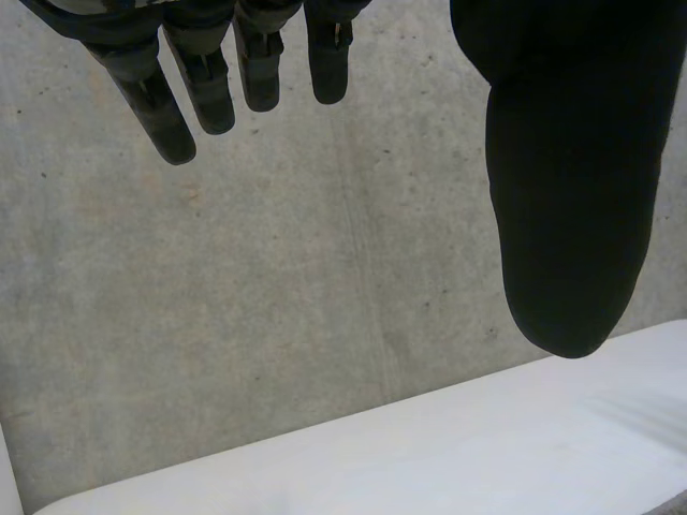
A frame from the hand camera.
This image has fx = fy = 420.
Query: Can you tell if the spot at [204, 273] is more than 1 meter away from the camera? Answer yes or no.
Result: no
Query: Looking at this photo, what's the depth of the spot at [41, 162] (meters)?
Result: about 0.596 meters
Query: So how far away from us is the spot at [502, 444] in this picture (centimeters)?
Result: about 52.8 centimeters
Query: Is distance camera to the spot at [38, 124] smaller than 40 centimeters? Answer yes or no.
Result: no
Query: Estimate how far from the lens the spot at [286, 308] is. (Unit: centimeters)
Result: about 67.8 centimeters
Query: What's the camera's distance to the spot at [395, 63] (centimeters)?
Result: about 70.4 centimeters
